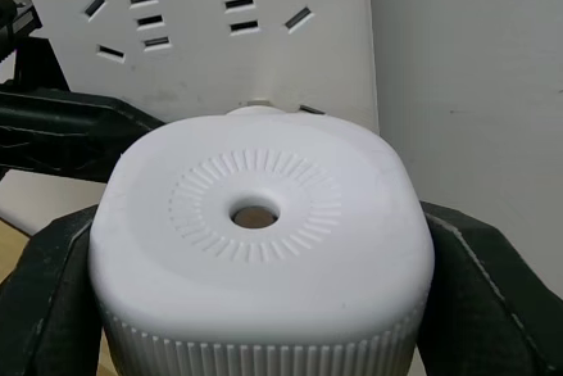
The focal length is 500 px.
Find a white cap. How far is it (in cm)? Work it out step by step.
Pixel: (263, 343)
Opposite edges: (95, 290), (426, 290)
Size in the image = 426 − 95 = 331 px
Real size ≈ 4.8 cm
Distance = focal length × real size ÷ size in the image = 500 × 4.8 ÷ 331 = 7.3 cm
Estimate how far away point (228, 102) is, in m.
0.140
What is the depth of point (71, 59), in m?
0.140
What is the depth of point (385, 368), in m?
0.072
